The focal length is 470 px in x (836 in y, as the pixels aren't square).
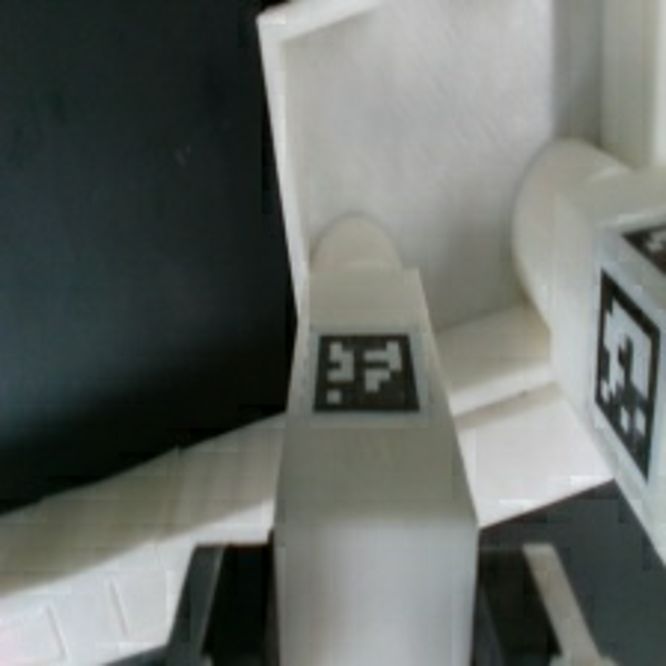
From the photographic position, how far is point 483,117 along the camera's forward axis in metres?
0.144

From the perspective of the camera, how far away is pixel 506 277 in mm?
156

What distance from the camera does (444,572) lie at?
0.069 m

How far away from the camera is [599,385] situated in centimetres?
11.1

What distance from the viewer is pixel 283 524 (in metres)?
0.067

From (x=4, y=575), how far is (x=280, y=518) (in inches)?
5.08

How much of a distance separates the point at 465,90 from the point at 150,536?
0.404 feet

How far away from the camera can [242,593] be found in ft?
0.250

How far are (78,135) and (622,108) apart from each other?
0.159m

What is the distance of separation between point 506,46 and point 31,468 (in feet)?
0.573

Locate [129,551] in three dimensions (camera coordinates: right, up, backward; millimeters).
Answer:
(-63, -38, -143)

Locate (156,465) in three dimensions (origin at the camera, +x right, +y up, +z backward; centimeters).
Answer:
(-6.3, -2.7, -16.4)

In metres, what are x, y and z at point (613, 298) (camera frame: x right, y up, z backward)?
(0.060, 0.004, -0.102)

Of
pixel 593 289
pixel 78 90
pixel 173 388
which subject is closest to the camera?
pixel 593 289

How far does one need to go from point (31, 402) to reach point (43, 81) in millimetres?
61

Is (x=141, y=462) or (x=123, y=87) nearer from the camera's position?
(x=123, y=87)

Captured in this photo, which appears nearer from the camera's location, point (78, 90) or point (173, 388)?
point (78, 90)

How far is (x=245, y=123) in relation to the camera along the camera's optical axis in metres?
0.142

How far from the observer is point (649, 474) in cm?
9.4

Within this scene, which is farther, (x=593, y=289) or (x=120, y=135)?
(x=120, y=135)

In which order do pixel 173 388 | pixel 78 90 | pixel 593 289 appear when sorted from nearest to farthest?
pixel 593 289 < pixel 78 90 < pixel 173 388

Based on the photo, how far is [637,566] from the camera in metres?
0.189

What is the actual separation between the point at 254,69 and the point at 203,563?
8.9 cm
